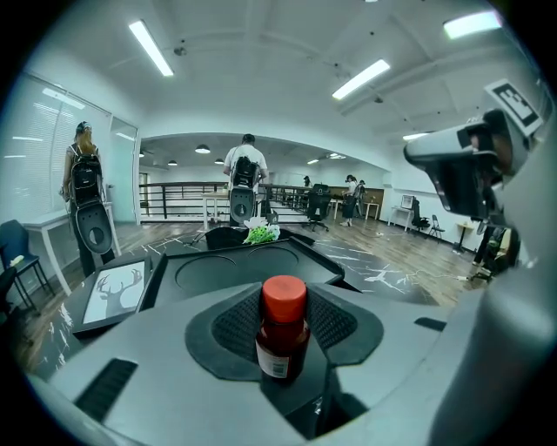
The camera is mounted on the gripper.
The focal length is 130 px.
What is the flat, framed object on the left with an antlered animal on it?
A deer picture
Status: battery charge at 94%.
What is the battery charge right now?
The battery charge is 94%.
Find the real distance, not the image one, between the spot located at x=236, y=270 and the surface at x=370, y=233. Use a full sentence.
The spot located at x=236, y=270 and the surface at x=370, y=233 sit about 12.2 ft from each other.
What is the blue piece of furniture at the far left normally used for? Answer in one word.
Sitting
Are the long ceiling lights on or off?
They are on
